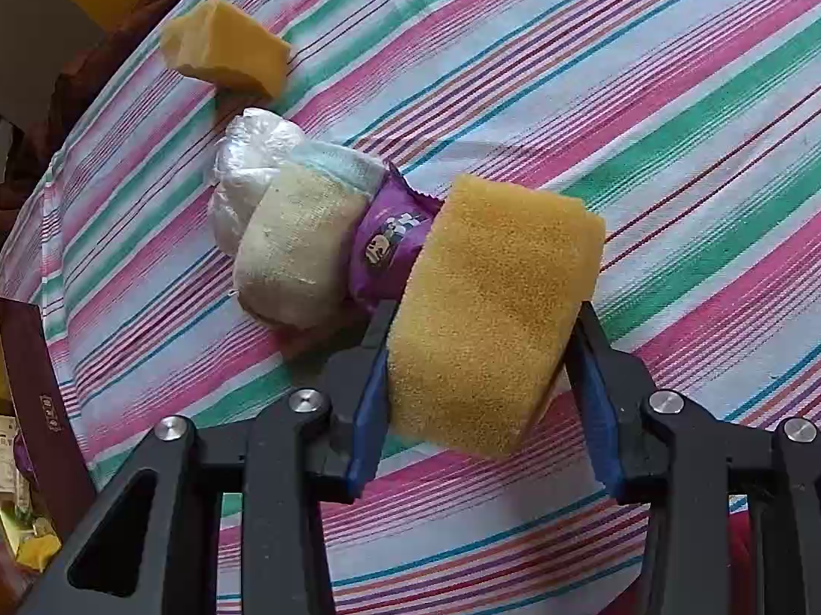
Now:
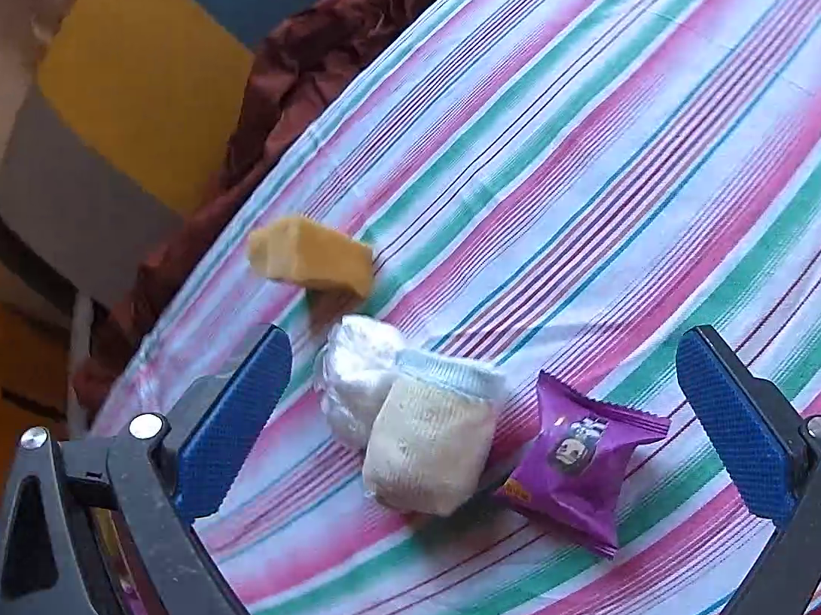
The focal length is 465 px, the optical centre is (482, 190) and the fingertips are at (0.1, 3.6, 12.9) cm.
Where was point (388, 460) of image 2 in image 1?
[251, 248]
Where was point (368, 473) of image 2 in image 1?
[237, 271]
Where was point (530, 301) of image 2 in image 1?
[444, 113]
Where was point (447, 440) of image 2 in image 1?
[311, 228]
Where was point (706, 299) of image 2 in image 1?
[635, 143]
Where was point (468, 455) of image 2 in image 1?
[334, 251]
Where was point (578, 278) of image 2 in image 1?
[500, 97]
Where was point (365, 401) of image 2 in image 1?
[251, 200]
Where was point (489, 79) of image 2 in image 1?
out of view
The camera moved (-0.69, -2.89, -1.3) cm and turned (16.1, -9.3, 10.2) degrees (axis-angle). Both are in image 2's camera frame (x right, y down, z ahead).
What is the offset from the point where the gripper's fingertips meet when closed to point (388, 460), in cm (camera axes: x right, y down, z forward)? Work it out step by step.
Match in image 1: (251, 248)
Lens distortion: too large to triangulate
Depth ≈ 16.0 cm
Right of the camera ≈ -3.8 cm
Down from the camera ≈ 10.8 cm
From the fingertips = (right, down, depth) - fingertips = (-3.8, 10.8, 16.0) - (0.1, 3.6, 12.9) = (-3.9, 7.2, 3.1) cm
Would closing now pinch that exact spot? no
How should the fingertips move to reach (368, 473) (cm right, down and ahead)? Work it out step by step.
Match in image 1: (237, 271)
Lens distortion: too large to triangulate
Depth ≈ 16.5 cm
Right of the camera ≈ -4.8 cm
Down from the camera ≈ 11.9 cm
From the fingertips = (right, down, depth) - fingertips = (-4.8, 11.9, 16.5) - (0.1, 3.6, 12.9) = (-4.9, 8.3, 3.6) cm
Would closing now pinch that exact spot? no
